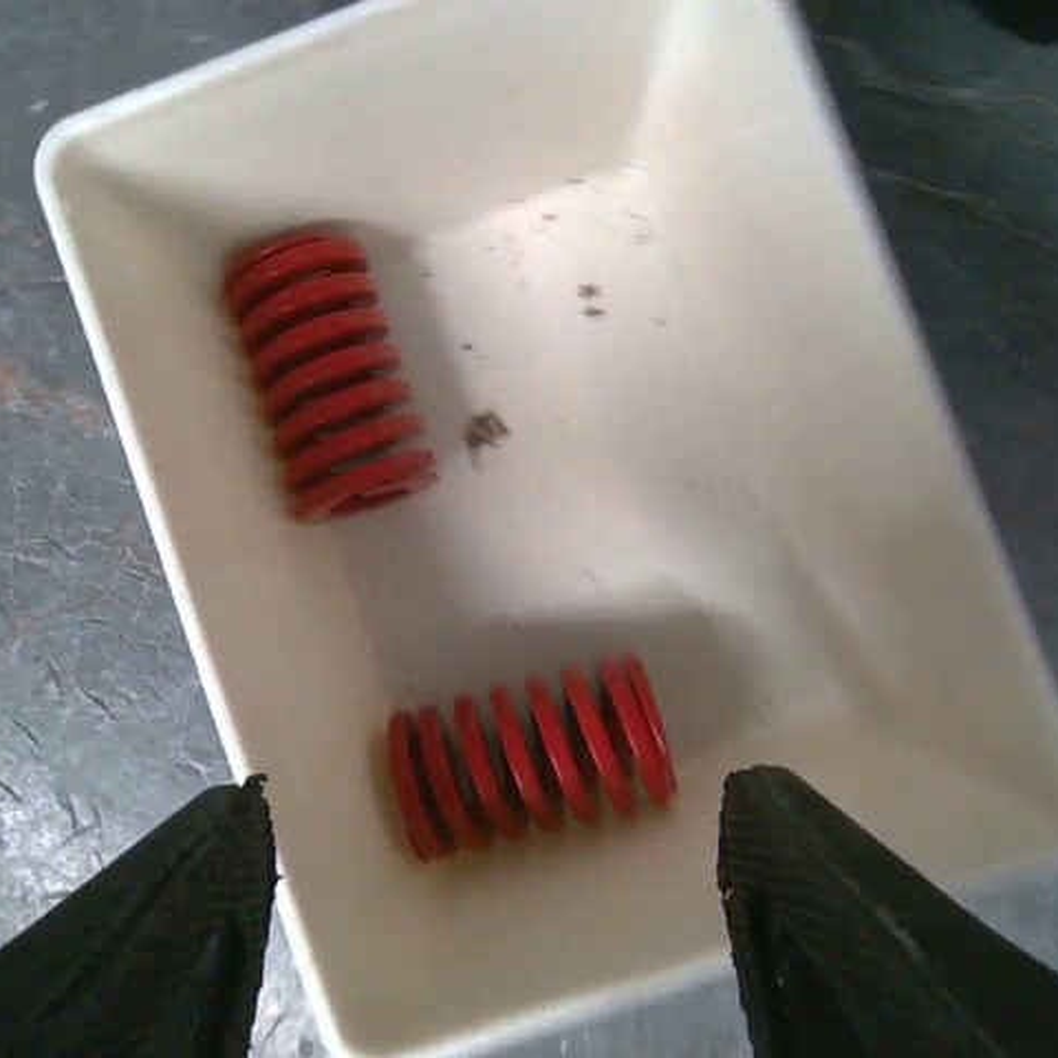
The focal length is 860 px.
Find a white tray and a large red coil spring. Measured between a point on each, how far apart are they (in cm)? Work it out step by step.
White tray: pixel (728, 490), depth: about 18.1 cm
Large red coil spring: pixel (303, 296), depth: about 16.3 cm
Offset across the image: about 9.4 cm
Depth offset = 18.1 - 16.3 = 1.8 cm
Total distance = sqrt(offset across the image^2 + depth offset^2) = sqrt(9.4^2 + 1.8^2) = 9.6 cm
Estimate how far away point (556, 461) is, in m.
0.184
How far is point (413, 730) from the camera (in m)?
0.167
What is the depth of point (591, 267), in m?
0.184
